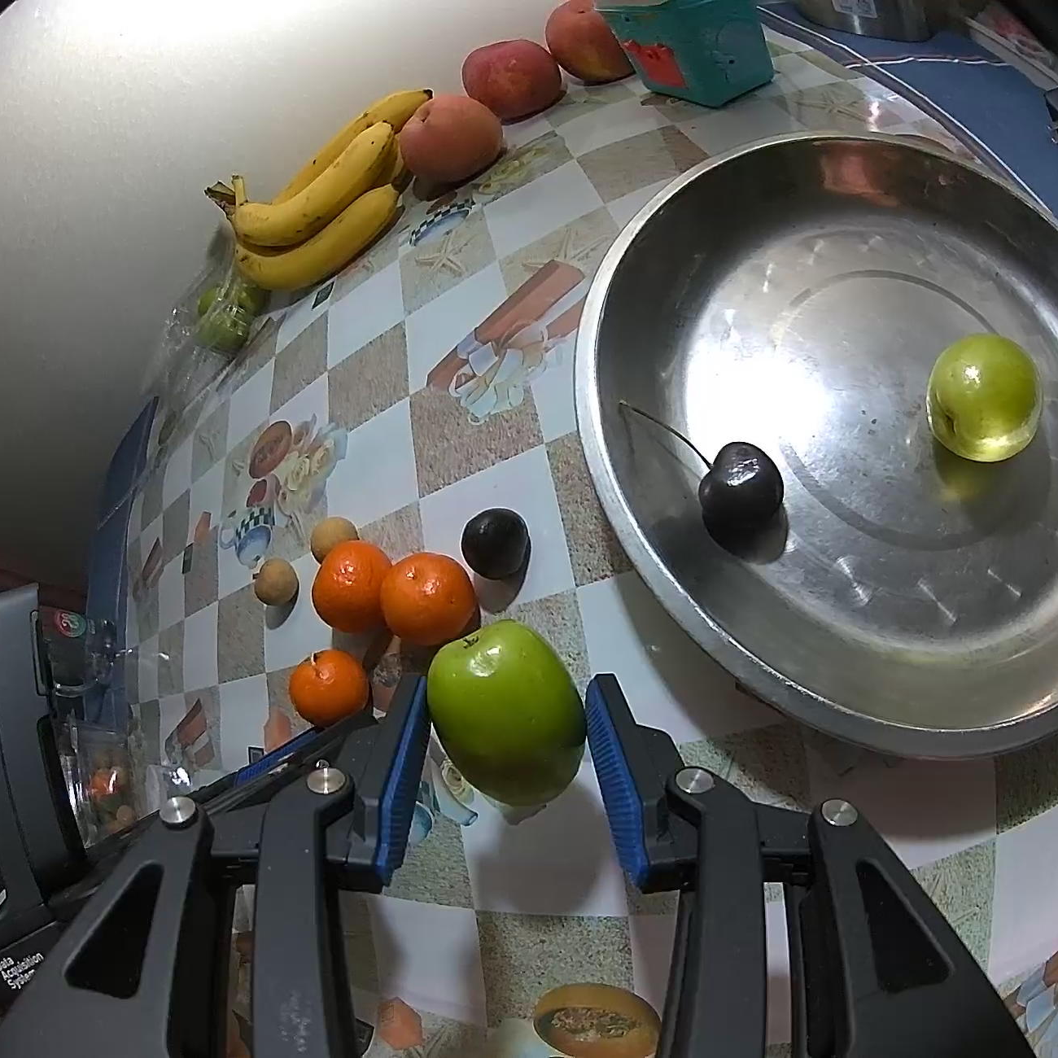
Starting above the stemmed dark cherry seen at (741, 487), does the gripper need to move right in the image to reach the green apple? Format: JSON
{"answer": "no"}

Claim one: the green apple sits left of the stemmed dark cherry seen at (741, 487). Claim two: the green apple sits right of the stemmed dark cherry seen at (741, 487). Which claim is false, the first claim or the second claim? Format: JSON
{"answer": "the second claim"}

